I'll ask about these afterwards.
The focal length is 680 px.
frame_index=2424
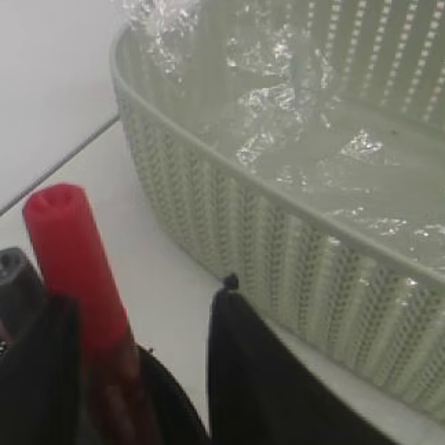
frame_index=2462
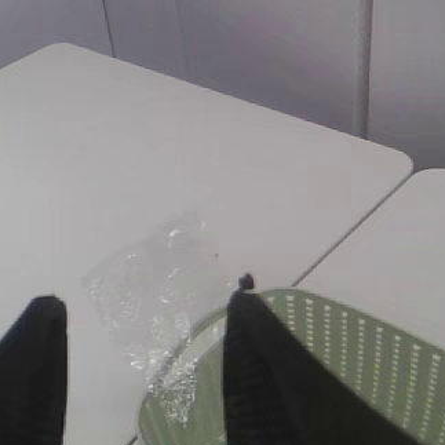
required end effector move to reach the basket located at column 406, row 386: right 158 mm, down 190 mm, forward 230 mm
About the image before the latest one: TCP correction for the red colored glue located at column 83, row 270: left 11 mm, up 20 mm
